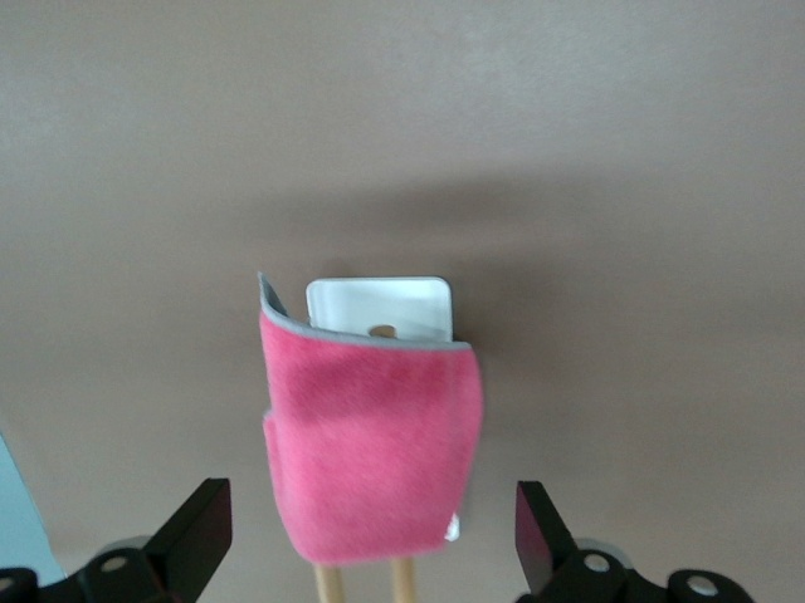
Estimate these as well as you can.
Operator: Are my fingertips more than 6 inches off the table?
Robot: Yes
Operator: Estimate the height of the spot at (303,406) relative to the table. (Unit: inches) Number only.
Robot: 5.5
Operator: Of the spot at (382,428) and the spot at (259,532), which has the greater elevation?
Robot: spot at (382,428)
